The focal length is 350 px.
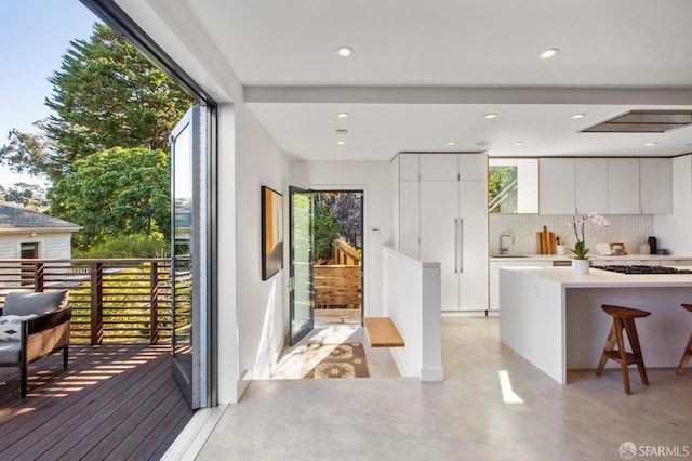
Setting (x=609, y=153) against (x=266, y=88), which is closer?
(x=266, y=88)

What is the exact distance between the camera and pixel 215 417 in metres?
2.30

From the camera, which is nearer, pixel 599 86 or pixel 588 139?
pixel 599 86

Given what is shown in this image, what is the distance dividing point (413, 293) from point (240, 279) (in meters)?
1.51

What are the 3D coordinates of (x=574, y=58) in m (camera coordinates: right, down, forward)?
(1.59, -1.19, 2.40)

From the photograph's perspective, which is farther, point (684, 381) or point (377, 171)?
point (377, 171)

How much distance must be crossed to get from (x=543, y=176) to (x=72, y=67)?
6.99 meters

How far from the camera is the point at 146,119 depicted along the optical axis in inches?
249

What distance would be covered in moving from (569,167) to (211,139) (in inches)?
194

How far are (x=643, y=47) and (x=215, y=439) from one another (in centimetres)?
363

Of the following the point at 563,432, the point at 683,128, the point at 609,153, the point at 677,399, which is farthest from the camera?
the point at 609,153

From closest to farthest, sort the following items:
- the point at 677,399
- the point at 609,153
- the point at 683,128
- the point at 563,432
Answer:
1. the point at 563,432
2. the point at 677,399
3. the point at 683,128
4. the point at 609,153

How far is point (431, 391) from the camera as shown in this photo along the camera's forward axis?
8.68 feet

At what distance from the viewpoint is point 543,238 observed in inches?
208

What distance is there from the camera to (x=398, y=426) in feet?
7.13

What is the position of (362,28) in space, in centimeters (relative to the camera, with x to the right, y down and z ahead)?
(10, -117, 201)

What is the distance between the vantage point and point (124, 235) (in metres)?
4.98

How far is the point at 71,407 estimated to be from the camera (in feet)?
8.15

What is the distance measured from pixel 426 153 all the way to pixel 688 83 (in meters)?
2.60

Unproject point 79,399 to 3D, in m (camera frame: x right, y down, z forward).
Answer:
(-2.01, 1.27, 2.60)

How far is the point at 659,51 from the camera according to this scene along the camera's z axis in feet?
7.50

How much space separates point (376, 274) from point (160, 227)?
3485 millimetres

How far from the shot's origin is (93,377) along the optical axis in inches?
118
